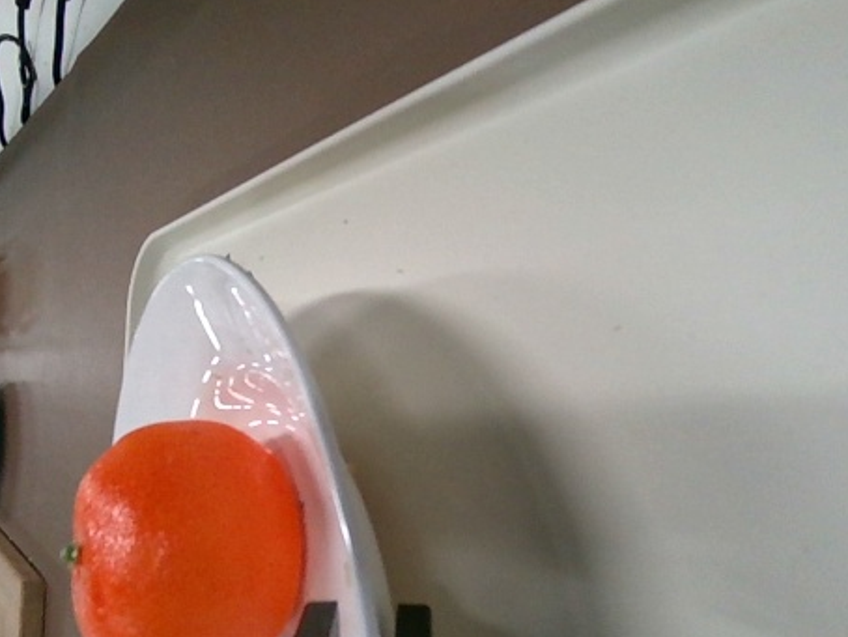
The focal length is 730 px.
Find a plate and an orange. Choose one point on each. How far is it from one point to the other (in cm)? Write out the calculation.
Plate: at (213, 355), depth ≈ 23.4 cm
Orange: at (189, 550), depth ≈ 17.5 cm
Gap in the image plane ≈ 5.1 cm
Depth gap = 23.4 - 17.5 = 5.9 cm
Distance = sqrt(gap in the image plane^2 + depth gap^2) = sqrt(5.1^2 + 5.9^2) = 7.8 cm
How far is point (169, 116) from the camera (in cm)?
37.2
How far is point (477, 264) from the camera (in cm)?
18.4
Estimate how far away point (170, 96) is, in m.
0.371
